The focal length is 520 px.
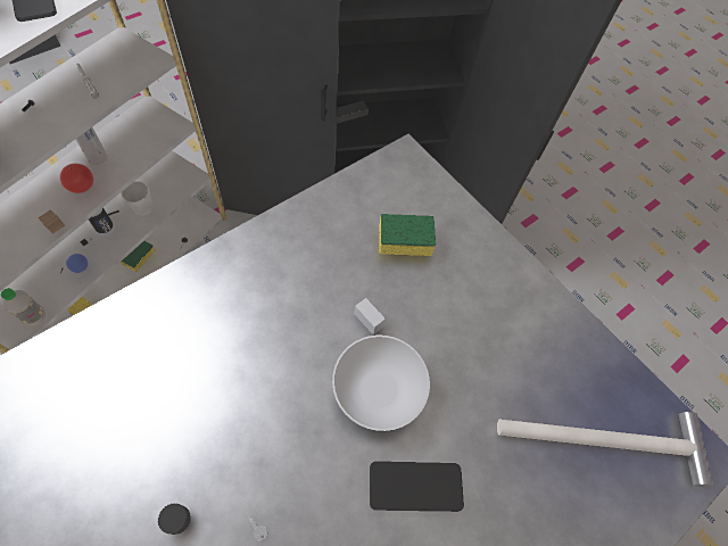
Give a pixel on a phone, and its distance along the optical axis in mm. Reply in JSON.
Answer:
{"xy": [415, 486], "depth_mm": 776}

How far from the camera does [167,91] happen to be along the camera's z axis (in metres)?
2.252

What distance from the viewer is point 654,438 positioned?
0.820 metres

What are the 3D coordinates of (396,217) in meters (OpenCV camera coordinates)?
(0.061, -0.104, 0.970)

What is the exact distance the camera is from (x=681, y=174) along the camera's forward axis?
2.227 m

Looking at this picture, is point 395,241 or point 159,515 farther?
point 395,241

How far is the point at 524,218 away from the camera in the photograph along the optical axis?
2054 millimetres

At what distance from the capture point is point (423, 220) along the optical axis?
38.28 inches

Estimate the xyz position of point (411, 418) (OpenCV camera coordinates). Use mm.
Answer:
(72, 222, 790)

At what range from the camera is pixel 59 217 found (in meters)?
1.348

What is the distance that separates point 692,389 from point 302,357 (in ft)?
5.015

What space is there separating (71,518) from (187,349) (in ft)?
0.924

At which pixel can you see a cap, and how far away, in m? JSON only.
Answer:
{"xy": [174, 519], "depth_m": 0.716}

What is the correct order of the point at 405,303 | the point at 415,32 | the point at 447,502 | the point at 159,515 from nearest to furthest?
the point at 159,515
the point at 447,502
the point at 405,303
the point at 415,32

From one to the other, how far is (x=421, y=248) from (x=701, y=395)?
1.380 metres

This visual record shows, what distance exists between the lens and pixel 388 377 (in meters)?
0.859

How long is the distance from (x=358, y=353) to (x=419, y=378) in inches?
4.18

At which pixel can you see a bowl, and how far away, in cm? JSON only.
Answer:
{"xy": [381, 382], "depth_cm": 85.3}

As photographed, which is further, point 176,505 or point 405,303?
point 405,303

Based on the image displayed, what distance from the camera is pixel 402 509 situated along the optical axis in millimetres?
760

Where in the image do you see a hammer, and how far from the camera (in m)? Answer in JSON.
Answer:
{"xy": [625, 441], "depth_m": 0.813}
